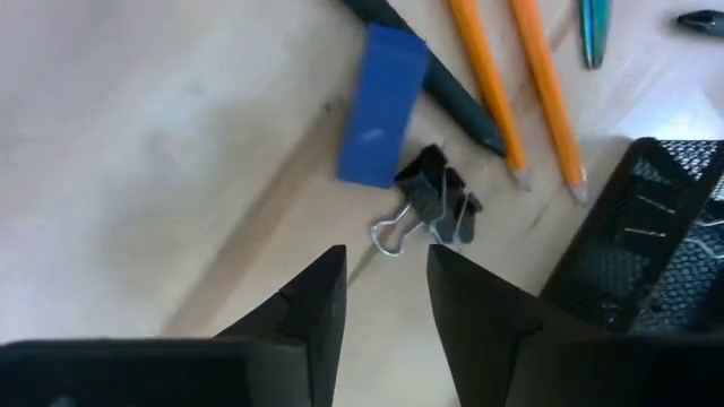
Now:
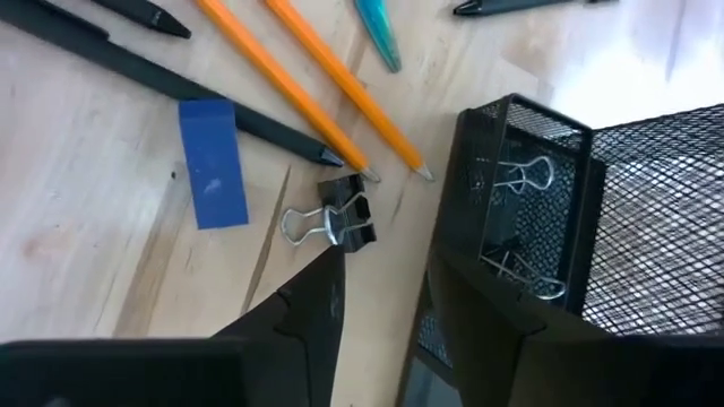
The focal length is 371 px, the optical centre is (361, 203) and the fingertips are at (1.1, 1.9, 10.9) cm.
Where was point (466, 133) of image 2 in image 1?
[637, 165]
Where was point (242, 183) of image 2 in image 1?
[400, 144]
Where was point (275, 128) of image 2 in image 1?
[454, 90]
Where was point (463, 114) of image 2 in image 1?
[640, 142]
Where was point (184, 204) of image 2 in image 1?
[327, 144]
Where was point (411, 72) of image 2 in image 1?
[605, 75]
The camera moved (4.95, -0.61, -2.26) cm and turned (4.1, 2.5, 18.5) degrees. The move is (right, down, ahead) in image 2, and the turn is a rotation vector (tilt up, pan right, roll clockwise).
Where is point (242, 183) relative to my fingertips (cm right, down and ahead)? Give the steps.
In image 1: (400, 144)
Lens distortion: small
Corrected for the turn = (400, 144) rotated by (-4.1, -2.5, -18.5) degrees = (367, 164)
Parallax in x = 367 − 242 = 125 px
Pixels from centre = 367 − 361 = 6 px
Depth = (focal length × move right − pixels from centre × move ahead) / parallax = (371 × 4.95 − 6 × (-2.26)) / 125 = (1836.45 − (-13.56)) / 125 = 1850.01 / 125 = 14.8 cm
Right of the camera = (x − centre x) × depth / focal length = (242 − 361) × 14.8 / 371 = -4.7 cm
Down from the camera = (y − centre y) × depth / focal length = (183 − 203) × 14.8 / 371 = -0.8 cm
From the fingertips = (right, down, depth) − fingertips = (-4.7, -0.8, 14.8) − (1.1, 1.9, 10.9) = (-5.8, -2.7, 3.9) cm
Between the fingers? no
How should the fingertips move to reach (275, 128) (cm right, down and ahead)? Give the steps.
In image 1: (454, 90)
Lens distortion: small
Corrected for the turn = (454, 90) rotated by (-4.1, -2.5, -18.5) degrees = (400, 99)
Parallax in x = 400 − 275 = 125 px
Pixels from centre = 400 − 361 = 39 px
Depth = (focal length × move right − pixels from centre × move ahead) / parallax = (371 × 4.95 − 39 × (-2.26)) / 125 = (1836.45 − (-88.14)) / 125 = 1924.59 / 125 = 15.4 cm
Right of the camera = (x − centre x) × depth / focal length = (275 − 361) × 15.4 / 371 = -3.6 cm
Down from the camera = (y − centre y) × depth / focal length = (128 − 203) × 15.4 / 371 = -3.1 cm
From the fingertips = (right, down, depth) − fingertips = (-3.6, -3.1, 15.4) − (1.1, 1.9, 10.9) = (-4.7, -5.0, 4.5) cm
Between the fingers? no
